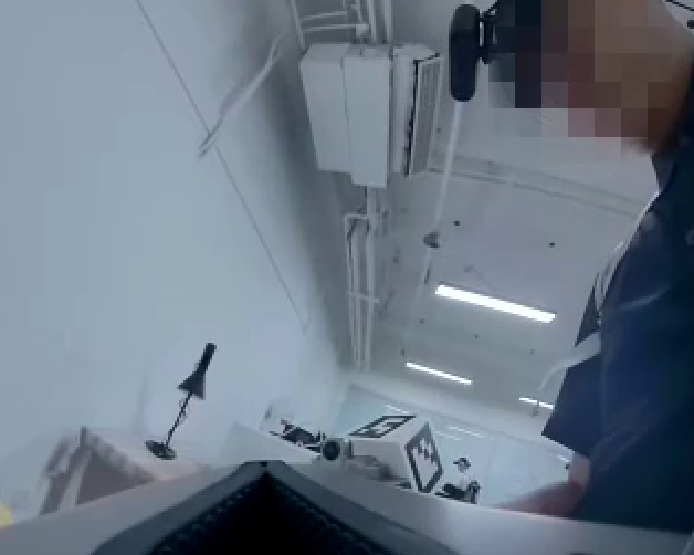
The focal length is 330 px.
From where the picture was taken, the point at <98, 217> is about 0.94 m away.
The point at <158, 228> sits 1.24 m from the camera.
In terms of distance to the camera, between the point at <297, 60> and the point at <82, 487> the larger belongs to the point at <297, 60>.
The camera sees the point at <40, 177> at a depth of 0.70 m.
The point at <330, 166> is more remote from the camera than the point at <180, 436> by 0.69 m.
